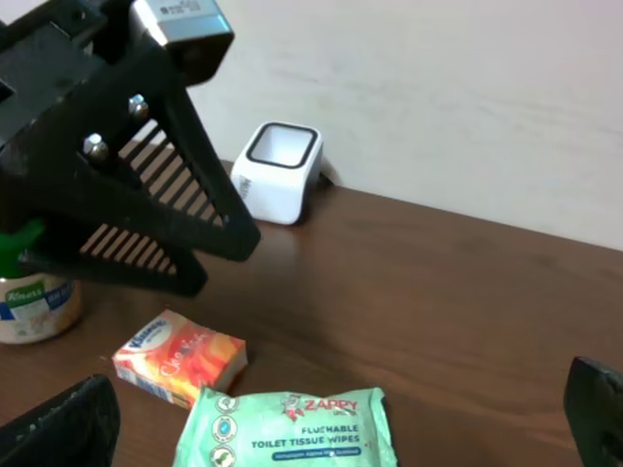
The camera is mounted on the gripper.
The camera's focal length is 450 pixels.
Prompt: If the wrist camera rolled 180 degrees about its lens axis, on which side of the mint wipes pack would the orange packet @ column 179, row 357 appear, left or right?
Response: right

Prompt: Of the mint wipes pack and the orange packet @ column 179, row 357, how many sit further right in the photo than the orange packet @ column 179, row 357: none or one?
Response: one

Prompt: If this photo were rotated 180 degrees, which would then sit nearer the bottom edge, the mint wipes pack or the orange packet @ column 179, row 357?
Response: the orange packet

